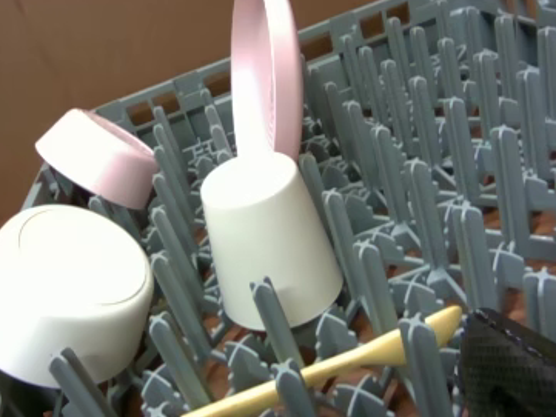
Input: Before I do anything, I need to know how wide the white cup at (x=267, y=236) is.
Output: Roughly 2.5 inches.
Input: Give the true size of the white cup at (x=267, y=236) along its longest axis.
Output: Roughly 4.0 inches.
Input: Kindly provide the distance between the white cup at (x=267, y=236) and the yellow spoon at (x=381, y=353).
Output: Roughly 3.2 inches.
